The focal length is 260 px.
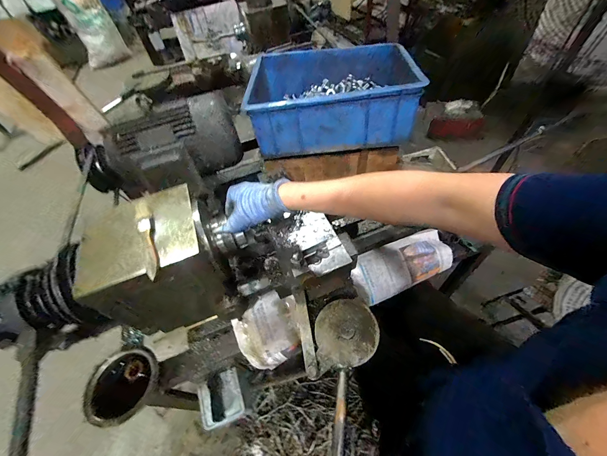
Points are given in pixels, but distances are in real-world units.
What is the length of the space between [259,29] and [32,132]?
896mm

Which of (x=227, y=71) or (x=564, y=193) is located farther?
(x=227, y=71)

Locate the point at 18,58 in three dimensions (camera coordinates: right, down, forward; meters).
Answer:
(-0.644, -0.384, 0.597)

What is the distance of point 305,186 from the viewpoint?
36.6cm

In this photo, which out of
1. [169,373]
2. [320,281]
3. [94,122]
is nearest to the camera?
[320,281]

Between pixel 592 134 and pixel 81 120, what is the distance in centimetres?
287.7

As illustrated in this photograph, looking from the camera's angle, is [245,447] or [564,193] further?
[245,447]

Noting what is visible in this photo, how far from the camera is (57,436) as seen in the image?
105.8 cm

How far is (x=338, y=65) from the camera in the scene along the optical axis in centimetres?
76.4

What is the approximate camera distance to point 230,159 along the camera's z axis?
0.707 meters

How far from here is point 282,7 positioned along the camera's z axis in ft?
3.622

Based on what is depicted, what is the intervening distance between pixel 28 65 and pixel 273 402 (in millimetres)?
1294

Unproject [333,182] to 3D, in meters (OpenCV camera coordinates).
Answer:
(0.041, -0.062, 0.359)

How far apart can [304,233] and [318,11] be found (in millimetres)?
1207

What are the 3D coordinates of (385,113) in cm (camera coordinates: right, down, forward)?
(18.4, -25.6, 59.2)

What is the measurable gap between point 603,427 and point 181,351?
0.651 metres

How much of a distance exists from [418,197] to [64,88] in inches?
35.05

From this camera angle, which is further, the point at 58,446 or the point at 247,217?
the point at 58,446

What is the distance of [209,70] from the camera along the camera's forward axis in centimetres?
112.3

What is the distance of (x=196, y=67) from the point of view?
1.139m

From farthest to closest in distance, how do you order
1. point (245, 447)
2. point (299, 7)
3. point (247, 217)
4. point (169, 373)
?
point (299, 7) → point (245, 447) → point (169, 373) → point (247, 217)

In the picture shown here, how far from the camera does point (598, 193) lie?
22.8cm

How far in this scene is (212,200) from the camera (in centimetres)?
73.6
